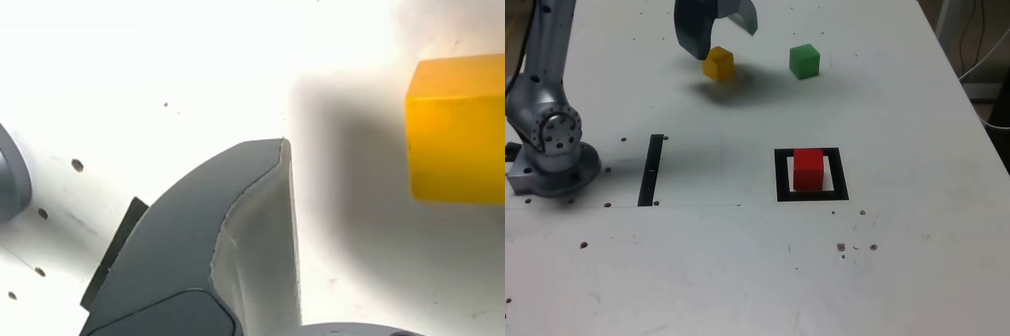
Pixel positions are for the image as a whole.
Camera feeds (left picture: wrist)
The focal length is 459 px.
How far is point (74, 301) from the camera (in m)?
0.369
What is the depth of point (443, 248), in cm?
21.8
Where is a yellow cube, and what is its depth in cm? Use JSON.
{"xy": [474, 125], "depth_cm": 14.3}
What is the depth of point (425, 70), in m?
0.166
